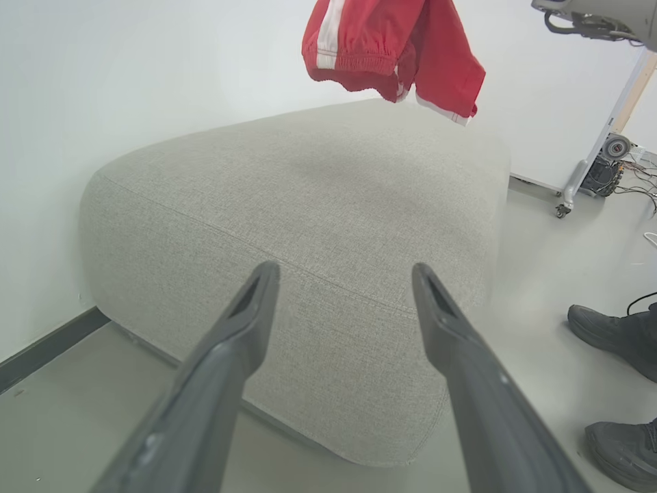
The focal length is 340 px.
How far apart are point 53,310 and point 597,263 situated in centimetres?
158.3

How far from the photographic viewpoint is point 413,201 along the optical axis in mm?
461

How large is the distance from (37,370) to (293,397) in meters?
0.479

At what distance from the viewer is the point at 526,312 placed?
2.888 feet

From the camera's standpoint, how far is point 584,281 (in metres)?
1.052

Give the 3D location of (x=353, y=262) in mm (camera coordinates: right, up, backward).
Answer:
(28, -18, -359)

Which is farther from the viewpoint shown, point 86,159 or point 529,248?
point 529,248

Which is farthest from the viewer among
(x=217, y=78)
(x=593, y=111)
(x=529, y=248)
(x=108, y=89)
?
(x=593, y=111)

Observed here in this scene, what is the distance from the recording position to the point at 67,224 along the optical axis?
52.2 cm

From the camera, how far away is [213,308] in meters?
0.397

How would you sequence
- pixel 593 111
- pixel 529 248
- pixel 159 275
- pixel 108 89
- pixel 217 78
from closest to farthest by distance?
pixel 159 275 < pixel 108 89 < pixel 217 78 < pixel 529 248 < pixel 593 111

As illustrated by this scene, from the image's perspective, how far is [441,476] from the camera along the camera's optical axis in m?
0.500

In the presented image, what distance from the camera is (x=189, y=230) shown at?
1.294 ft

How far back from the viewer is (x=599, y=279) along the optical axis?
1.079m

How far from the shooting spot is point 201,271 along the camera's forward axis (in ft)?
1.278

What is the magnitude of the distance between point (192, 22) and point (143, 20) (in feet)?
0.313

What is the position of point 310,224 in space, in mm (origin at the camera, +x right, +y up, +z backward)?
(-20, 25, -391)

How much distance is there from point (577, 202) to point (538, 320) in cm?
119.9

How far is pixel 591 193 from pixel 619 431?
68.34 inches

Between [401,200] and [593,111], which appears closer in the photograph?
[401,200]

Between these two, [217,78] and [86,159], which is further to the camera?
[217,78]

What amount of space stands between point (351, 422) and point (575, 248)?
1295 millimetres

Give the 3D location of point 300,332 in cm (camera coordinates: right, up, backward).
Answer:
(-2.9, -9.3, -35.6)
